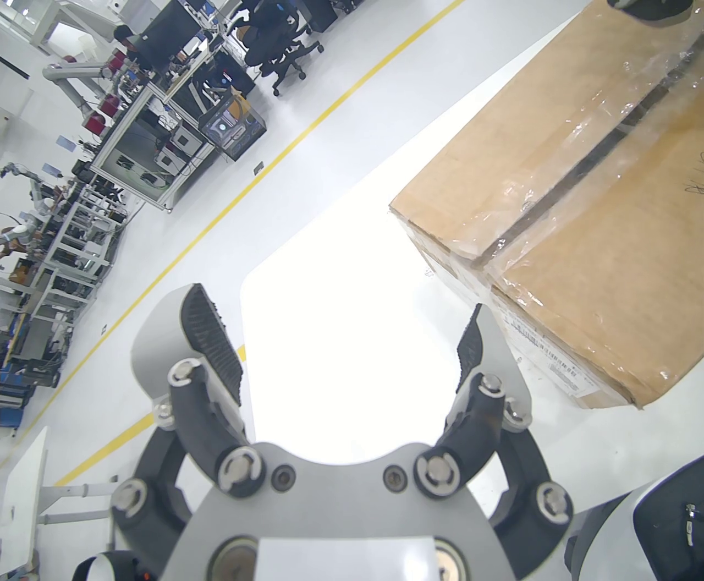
Of the point at (528,99) and the point at (443,140), which is a longer way from the camera? -> The point at (443,140).
Of the point at (564,329) and the point at (345,273), which is a longer way from the camera? -> The point at (345,273).
Of the point at (613,388) and the point at (296,50), which is a longer way from the camera? -> The point at (296,50).
Can you tell how far the point at (276,391) is from the camera? (Unit: inches) -> 18.7 inches.
Kindly provide the distance between the point at (564,329) and the point at (296,50). (Unit: inches) -> 142.6 inches.
Quick check: how far is the point at (528,99) from the point at (443,140)? (Unit: inches) -> 11.8 inches.
